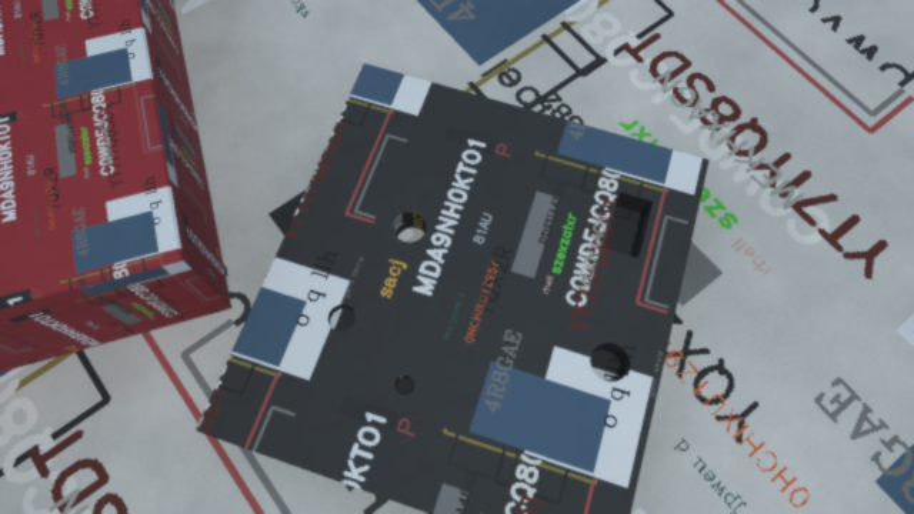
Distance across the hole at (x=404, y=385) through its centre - 0.007 m
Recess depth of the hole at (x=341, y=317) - 0.005 m
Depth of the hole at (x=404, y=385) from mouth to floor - 0.005 m
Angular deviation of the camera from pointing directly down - 21°
